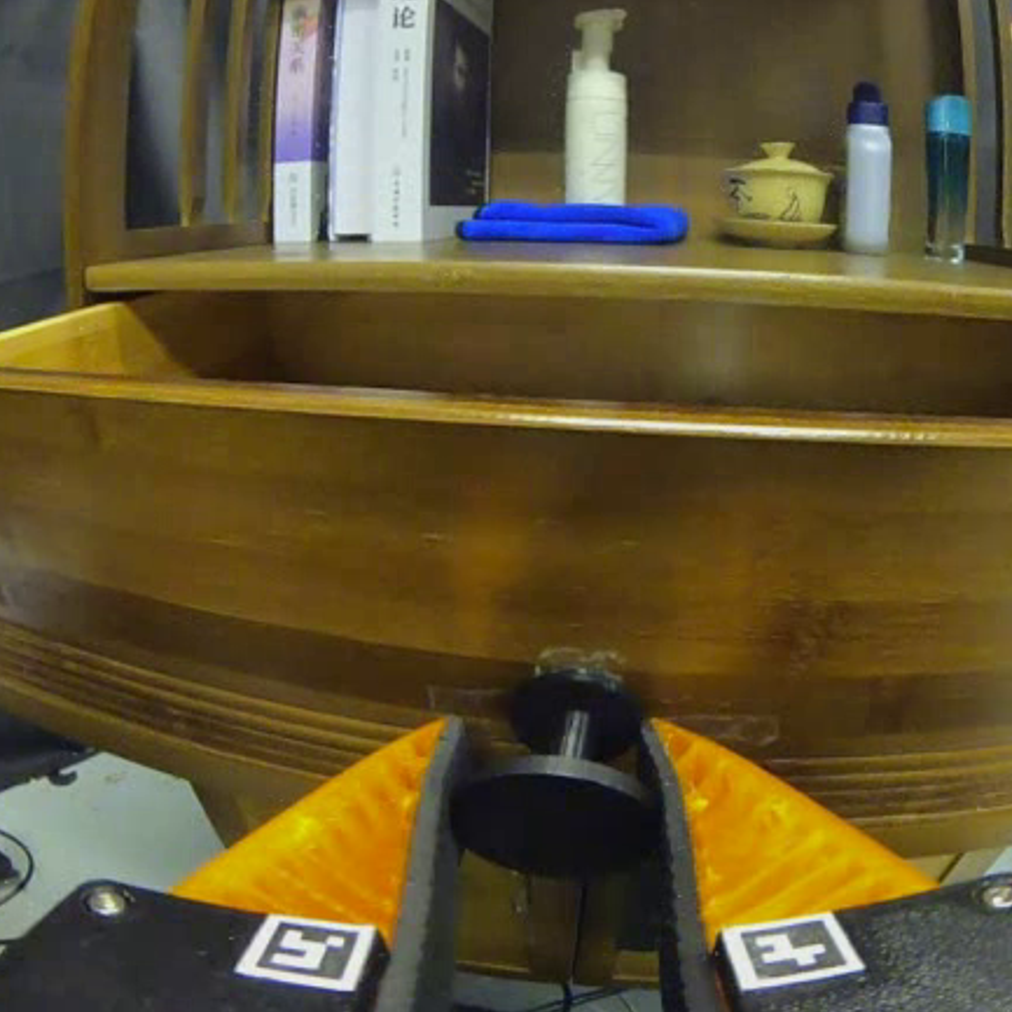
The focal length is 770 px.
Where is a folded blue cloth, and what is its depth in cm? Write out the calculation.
Pixel: (576, 223)
Edges: (468, 220), (688, 226)
Size in the image = √((688 - 468)² + (226 - 220)²) = 220 px
Real size ≈ 14.6 cm
Distance = focal length × real size / size in the image = 770 × 14.6 / 220 = 51.1 cm
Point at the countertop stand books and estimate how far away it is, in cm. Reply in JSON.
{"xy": [400, 89], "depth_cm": 44.9}
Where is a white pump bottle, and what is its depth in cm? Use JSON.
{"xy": [594, 113], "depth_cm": 50.6}
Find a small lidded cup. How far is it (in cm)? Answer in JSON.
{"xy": [779, 188], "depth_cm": 48.3}
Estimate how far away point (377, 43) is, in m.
0.443
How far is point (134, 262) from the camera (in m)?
0.339
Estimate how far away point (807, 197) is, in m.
0.485
